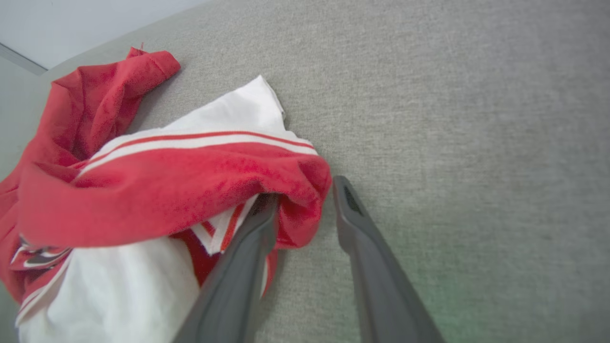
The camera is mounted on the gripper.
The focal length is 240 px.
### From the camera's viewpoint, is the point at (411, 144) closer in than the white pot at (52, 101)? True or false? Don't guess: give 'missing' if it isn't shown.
missing

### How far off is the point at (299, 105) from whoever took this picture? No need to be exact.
6in

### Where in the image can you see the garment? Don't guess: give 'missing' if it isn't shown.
(167, 181)

